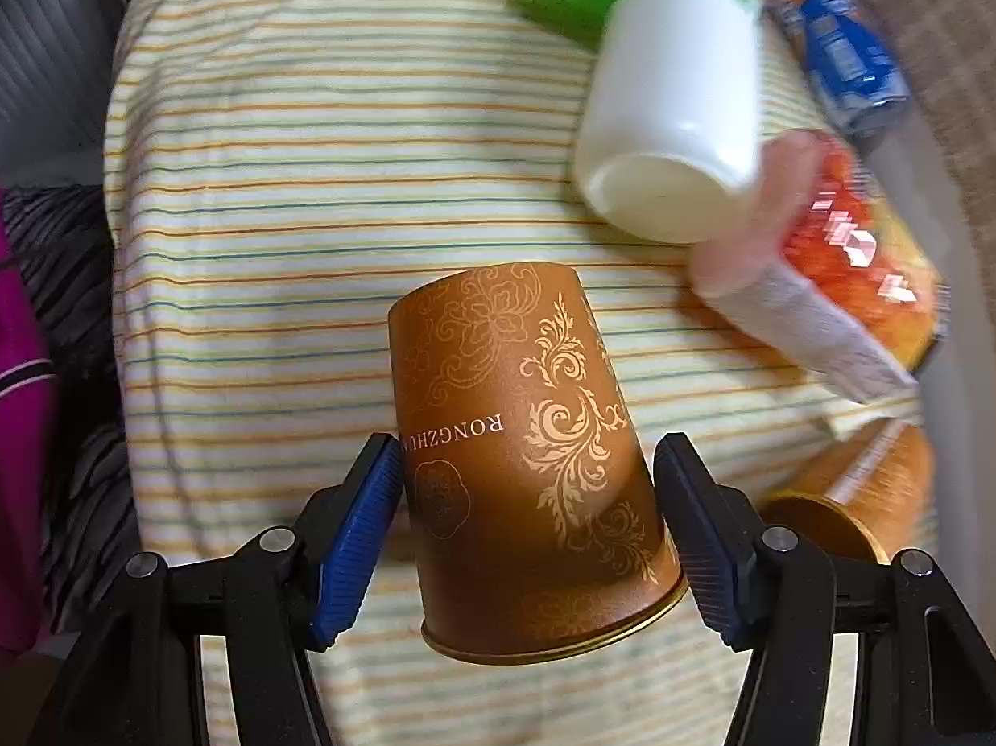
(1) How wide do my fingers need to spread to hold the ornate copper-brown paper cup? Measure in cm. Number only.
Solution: 5.3
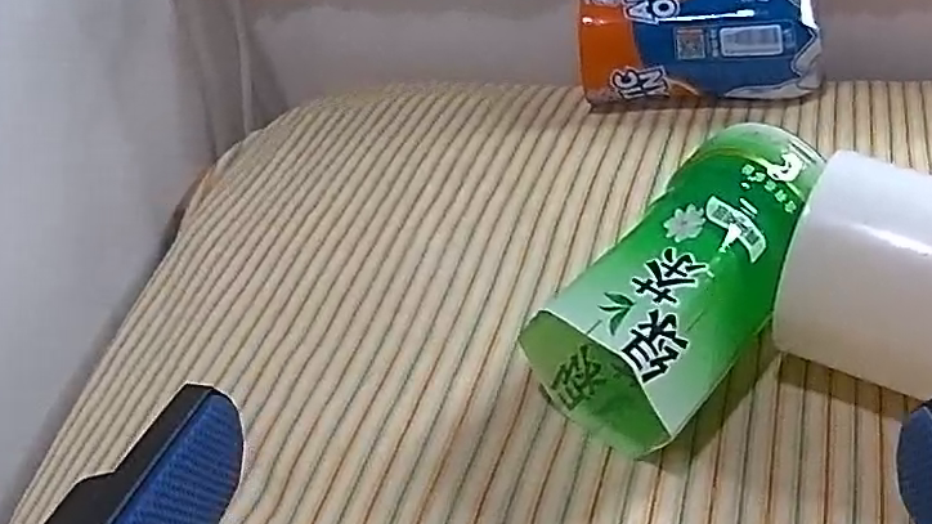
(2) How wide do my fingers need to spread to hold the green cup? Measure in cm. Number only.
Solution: 5.8
